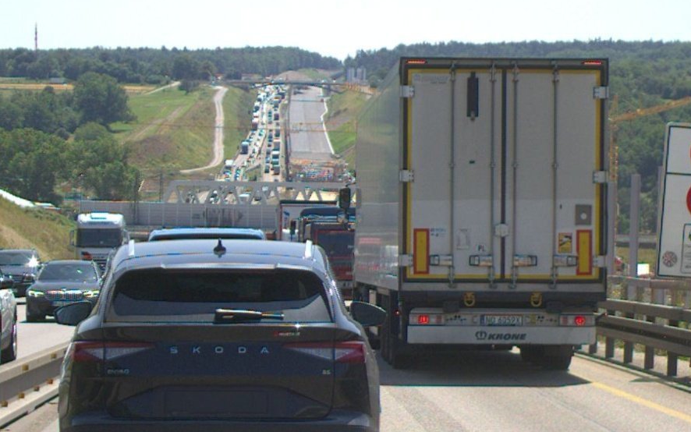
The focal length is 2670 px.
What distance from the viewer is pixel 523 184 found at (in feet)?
108

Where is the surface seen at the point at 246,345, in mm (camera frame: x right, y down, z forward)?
(-512, 673, 13879)

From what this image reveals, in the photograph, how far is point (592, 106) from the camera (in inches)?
1300

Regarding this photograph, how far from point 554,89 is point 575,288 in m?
2.44

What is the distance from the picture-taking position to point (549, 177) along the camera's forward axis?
33.0 metres

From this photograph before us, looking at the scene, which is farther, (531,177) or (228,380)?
(531,177)

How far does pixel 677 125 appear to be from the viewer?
34626 mm

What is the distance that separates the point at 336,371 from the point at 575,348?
848 inches

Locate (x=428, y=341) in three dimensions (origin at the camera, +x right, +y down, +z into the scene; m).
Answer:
(1.10, 1.65, 35.45)

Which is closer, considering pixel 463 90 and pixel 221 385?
pixel 221 385

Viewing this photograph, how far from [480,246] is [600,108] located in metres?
2.25

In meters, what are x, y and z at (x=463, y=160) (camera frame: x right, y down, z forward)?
(1.45, -0.68, 32.98)

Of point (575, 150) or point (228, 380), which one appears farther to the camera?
point (575, 150)

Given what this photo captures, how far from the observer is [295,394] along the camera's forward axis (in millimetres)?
14066

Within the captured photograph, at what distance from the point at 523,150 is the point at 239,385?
1926cm

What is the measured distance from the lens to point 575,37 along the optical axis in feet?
108

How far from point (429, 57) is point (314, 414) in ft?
62.8

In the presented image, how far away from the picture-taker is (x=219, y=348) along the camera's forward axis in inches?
546

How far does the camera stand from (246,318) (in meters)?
14.1

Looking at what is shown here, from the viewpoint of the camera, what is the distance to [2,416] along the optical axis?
22.3 meters

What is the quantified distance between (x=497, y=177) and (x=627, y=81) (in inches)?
77.4
